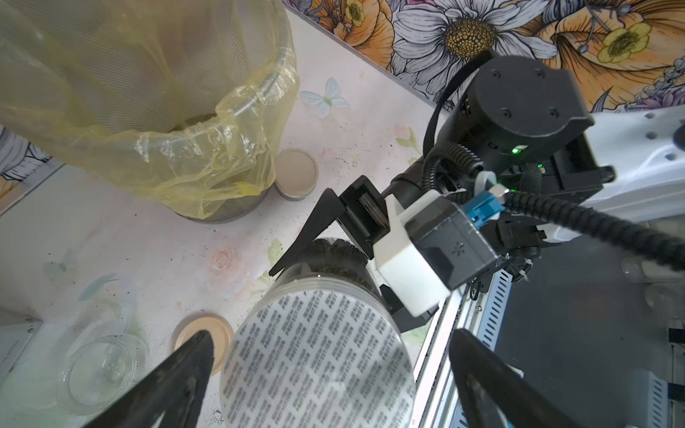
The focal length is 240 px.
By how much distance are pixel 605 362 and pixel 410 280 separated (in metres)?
0.697

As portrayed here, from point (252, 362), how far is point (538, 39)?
68.9 cm

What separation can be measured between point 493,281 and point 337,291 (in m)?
0.532

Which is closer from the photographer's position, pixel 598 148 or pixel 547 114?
pixel 547 114

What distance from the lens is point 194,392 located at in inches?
3.30

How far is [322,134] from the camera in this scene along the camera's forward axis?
0.538 meters

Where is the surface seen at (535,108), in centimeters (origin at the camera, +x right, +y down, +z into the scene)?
(11.2, -5.8, 14.4)

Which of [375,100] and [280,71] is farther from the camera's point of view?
[375,100]

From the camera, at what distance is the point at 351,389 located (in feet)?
0.331

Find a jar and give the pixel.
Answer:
[333, 267]

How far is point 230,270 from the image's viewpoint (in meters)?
0.417

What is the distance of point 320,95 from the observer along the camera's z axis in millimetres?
570

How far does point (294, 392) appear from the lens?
100 mm

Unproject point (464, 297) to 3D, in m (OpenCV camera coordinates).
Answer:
(0.241, 0.154, 0.497)

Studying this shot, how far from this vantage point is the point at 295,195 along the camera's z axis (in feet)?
1.366

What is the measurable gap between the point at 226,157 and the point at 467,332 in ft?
0.631

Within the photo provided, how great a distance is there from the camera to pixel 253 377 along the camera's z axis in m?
0.100

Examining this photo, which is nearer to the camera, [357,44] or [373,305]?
[373,305]
